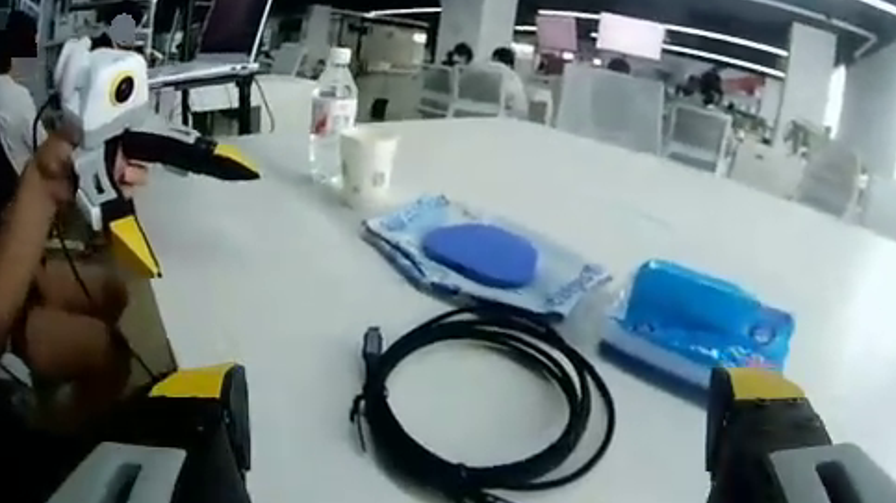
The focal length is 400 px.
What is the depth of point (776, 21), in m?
3.981
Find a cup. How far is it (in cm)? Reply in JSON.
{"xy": [366, 151], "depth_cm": 40.0}
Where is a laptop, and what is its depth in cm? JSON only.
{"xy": [230, 39], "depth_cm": 72.4}
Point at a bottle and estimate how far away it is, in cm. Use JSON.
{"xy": [332, 104], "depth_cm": 45.7}
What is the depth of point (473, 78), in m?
3.325
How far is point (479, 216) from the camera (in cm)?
39.9
